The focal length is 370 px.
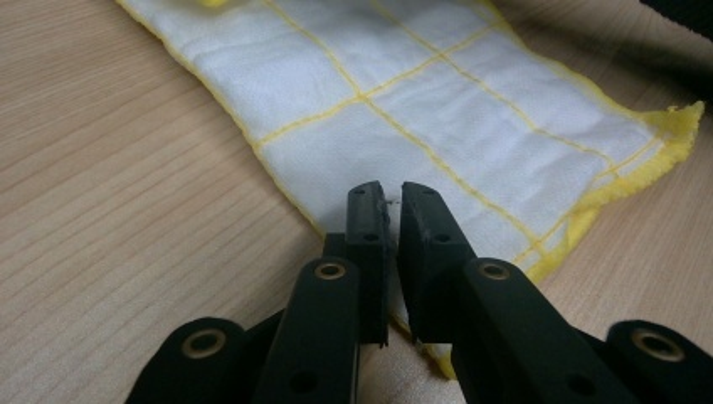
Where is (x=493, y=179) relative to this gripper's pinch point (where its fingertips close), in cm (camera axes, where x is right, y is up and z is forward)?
(3.8, 1.6, 1.5)

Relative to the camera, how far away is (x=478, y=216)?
11.9cm

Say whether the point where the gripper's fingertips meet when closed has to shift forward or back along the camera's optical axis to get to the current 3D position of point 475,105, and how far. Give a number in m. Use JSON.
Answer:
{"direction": "forward", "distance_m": 0.033}

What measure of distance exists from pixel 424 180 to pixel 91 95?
0.403 feet

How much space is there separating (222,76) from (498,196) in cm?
10.2

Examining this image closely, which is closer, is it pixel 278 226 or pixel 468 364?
pixel 468 364

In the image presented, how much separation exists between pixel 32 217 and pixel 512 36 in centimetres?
20.7

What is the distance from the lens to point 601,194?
133 mm

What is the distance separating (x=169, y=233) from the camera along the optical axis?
0.109 meters

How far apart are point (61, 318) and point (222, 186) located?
2.16 inches

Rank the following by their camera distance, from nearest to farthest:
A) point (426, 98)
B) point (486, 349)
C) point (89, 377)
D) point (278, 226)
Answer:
point (486, 349) < point (89, 377) < point (278, 226) < point (426, 98)

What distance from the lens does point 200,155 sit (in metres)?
0.124

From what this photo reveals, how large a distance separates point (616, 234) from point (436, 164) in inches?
2.80

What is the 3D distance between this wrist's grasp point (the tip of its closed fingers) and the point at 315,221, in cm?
2.3

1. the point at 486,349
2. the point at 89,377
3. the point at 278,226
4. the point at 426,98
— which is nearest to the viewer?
the point at 486,349

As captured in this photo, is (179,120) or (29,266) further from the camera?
(179,120)

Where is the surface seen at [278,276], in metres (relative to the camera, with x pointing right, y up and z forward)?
(-0.023, -0.022, 0.107)

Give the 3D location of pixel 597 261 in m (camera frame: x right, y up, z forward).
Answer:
(0.083, -0.020, 0.125)

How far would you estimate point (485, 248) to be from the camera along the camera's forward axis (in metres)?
0.108

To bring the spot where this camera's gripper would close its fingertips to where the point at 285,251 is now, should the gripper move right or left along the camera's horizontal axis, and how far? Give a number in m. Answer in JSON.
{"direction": "left", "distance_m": 0.031}

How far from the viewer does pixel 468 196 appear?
0.123 meters

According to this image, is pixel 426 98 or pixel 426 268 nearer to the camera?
pixel 426 268

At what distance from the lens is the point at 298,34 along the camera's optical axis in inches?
5.66

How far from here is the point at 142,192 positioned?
0.376 ft

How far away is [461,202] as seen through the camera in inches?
4.63

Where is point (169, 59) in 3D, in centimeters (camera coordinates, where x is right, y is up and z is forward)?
(-7.5, 5.7, 14.5)

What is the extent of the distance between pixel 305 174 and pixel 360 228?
46 millimetres
